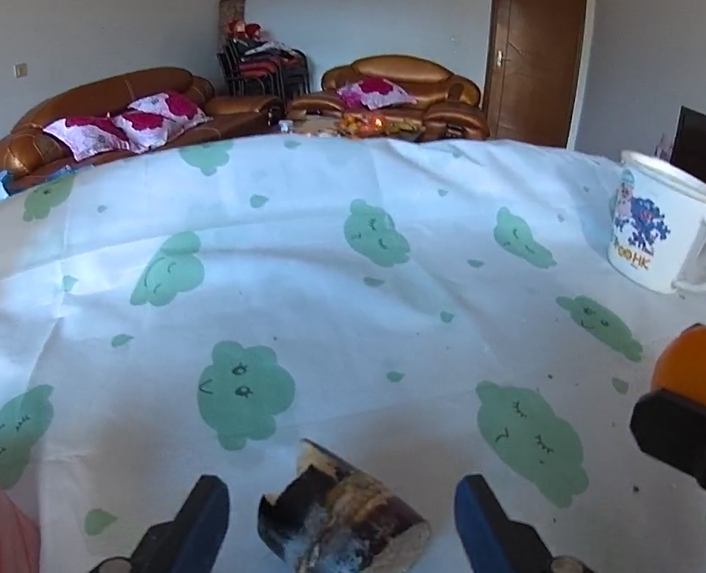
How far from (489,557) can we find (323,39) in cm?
446.8

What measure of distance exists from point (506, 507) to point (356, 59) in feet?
14.211

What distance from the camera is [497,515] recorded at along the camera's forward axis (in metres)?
0.085

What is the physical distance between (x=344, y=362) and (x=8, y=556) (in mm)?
168

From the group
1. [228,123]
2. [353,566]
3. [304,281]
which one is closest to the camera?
[353,566]

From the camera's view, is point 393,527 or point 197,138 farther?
point 197,138

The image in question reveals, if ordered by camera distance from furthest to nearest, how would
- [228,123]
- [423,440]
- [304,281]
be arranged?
[228,123]
[304,281]
[423,440]

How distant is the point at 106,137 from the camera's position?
1938 millimetres

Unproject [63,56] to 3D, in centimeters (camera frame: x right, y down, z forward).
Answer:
(-185.0, -165.9, 212.0)

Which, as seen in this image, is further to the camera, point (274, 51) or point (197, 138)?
point (274, 51)

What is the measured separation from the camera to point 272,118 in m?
3.210

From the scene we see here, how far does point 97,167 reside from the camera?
11.94 inches

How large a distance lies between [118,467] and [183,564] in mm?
98

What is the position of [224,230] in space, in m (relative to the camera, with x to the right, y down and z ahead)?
(-0.088, -0.041, 0.293)

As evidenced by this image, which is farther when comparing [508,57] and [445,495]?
[508,57]

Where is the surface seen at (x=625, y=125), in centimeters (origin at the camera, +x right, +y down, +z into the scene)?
(205.3, -134.6, 270.0)

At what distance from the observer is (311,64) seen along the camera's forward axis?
153.56 inches

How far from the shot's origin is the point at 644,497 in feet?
0.456

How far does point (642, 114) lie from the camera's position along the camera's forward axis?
2.421 meters

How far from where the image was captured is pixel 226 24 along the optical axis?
3662 mm

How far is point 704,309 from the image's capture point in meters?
0.282

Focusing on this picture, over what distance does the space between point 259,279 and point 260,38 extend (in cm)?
419.0

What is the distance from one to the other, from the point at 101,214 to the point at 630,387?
14.17 inches
